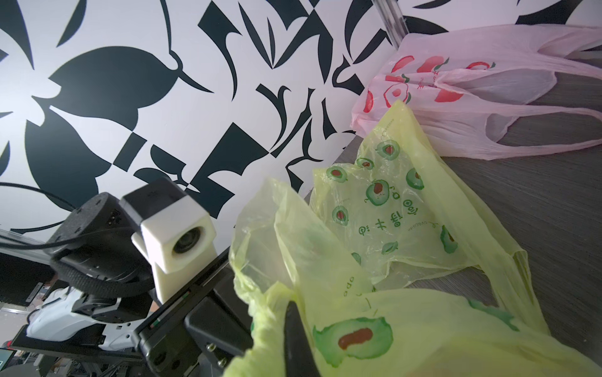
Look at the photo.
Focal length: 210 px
- How far does the camera sit from the spot at pixel column 430, row 207 (meters)? Number only.
= 0.367
- Find a spare bag. Give the pixel, then the depth in meters.
= column 400, row 209, 0.418 m
- Say how far the spot at pixel column 139, row 35 is from the spot at pixel column 505, row 29. In meters, please. Number only.
= 0.709
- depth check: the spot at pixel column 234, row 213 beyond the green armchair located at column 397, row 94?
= not in view
